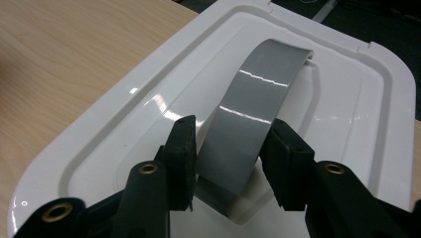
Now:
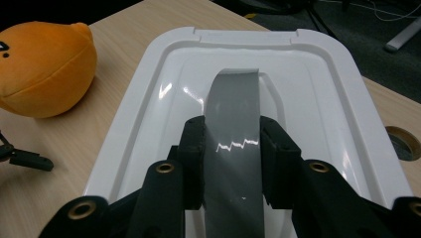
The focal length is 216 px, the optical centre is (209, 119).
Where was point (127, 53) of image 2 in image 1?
[31, 47]
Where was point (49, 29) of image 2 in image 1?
out of view
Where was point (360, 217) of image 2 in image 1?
on the gripper
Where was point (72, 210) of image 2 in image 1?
on the gripper
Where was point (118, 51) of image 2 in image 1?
[18, 45]
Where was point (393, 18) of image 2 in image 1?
out of view
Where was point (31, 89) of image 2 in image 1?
out of view
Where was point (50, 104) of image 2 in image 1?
out of view
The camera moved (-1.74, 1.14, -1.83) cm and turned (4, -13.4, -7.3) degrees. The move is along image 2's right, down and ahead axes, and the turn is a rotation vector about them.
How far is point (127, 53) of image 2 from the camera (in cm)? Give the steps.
Match in image 1: (31, 47)
Lens distortion: small
With the camera's turn undone = (31, 47) rotated by (-4, 13.4, 7.3) degrees = (113, 56)
Disparity in x = 113 - 127 = -14 px
Pixels from centre = 113 - 209 = -96 px
Depth = (focal length × move right - pixels from centre × move ahead) / disparity = (216 × (-1.74) - (-96) × (-1.83)) / (-14) = (-375.84 - 175.68) / (-14) = -551.52 / (-14) = 39.4 cm
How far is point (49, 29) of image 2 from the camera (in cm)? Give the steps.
Match in image 1: out of view, so can't triangulate
Estimated depth ≈ 27.2 cm
